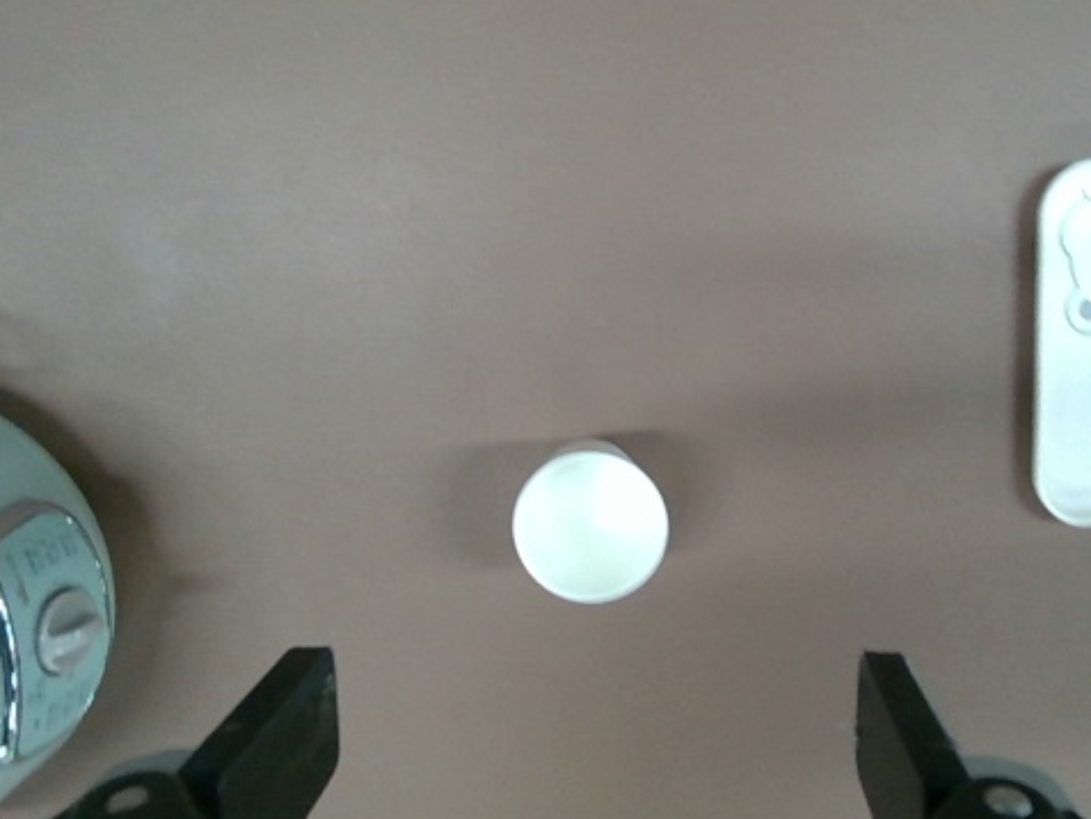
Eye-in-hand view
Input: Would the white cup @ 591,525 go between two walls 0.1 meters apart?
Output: Yes.
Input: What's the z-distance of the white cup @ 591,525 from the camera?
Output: The distance from the camera to the white cup @ 591,525 is 0.446 meters.
